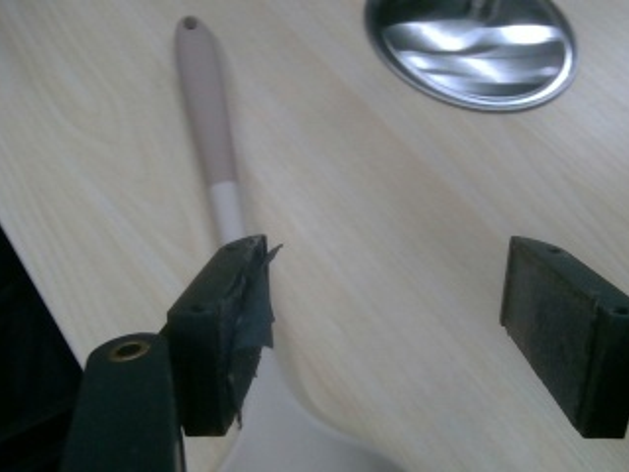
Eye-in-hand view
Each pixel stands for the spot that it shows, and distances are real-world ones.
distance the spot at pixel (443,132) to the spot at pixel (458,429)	16 cm.
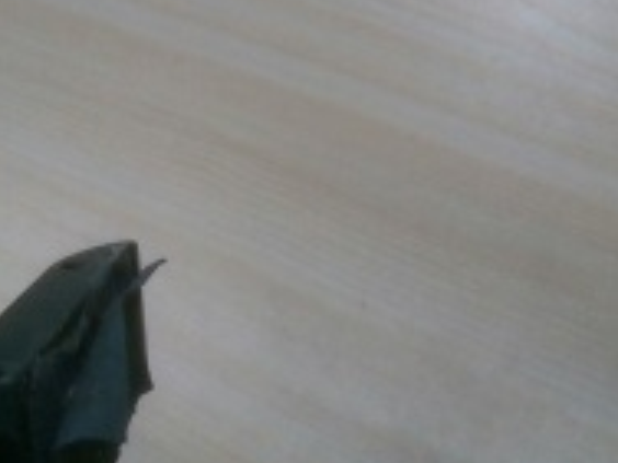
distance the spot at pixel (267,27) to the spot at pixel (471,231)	9 cm.
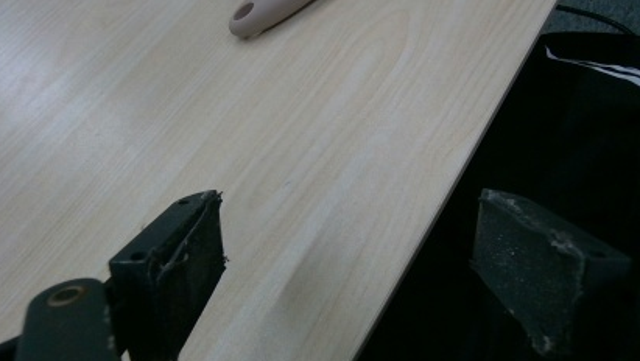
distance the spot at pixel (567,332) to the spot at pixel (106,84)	24 cm.
